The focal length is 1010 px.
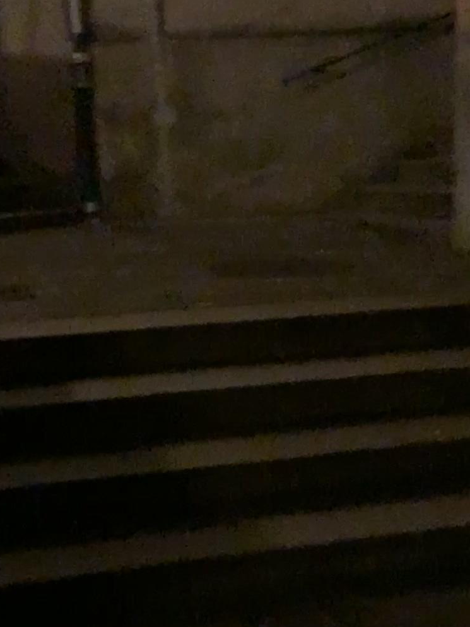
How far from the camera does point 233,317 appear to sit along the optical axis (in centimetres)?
368

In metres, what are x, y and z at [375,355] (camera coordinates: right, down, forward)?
(0.49, 0.15, 3.53)

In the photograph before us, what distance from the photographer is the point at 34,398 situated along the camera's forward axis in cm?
328

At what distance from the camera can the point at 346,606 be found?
8.67 feet

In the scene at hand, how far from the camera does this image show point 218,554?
2782mm

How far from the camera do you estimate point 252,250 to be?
495 cm

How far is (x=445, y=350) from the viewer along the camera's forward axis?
3.54 m

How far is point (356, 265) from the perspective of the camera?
459 centimetres

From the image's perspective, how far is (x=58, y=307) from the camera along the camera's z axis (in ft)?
13.1

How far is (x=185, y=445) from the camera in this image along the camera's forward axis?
314 centimetres
